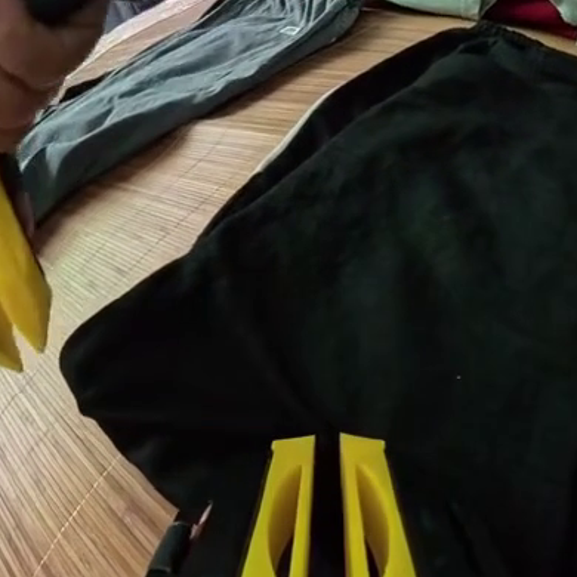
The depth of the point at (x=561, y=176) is 23.4 centimetres.
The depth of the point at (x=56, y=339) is 29.3 centimetres.
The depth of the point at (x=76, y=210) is 42.3 centimetres.
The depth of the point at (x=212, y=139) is 42.2 centimetres.
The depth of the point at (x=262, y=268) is 23.7 centimetres.
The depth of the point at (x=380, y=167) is 27.0 centimetres.
